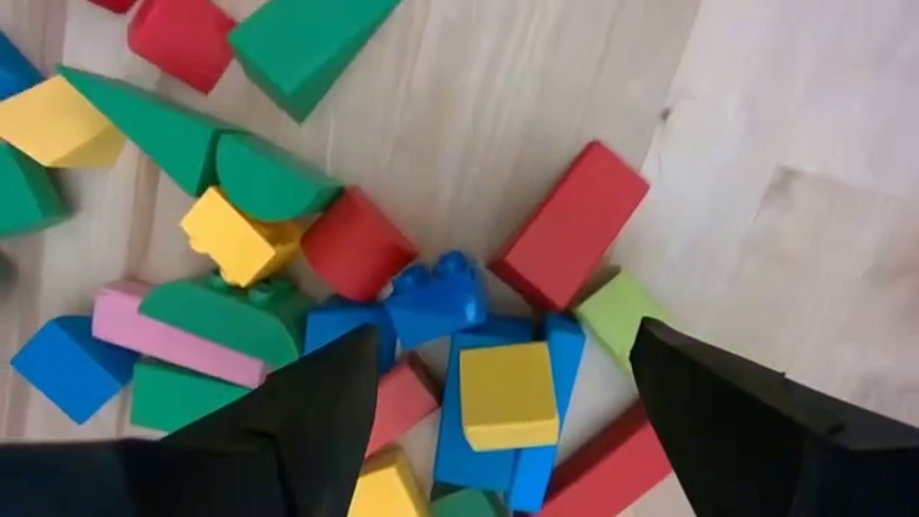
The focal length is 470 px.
> Which of the two, the yellow cube at x=506, y=372 or the blue block at x=78, y=368, is farther from the gripper's fingertips right now?
The blue block.
> Taking the red block at x=547, y=259 as the fixed target, in which direction, right or left, must the blue block at x=78, y=368 travel within the frame?
Right.
> Against the red block at x=547, y=259, is the yellow cube at x=506, y=372 down or up in the picture?
Down.
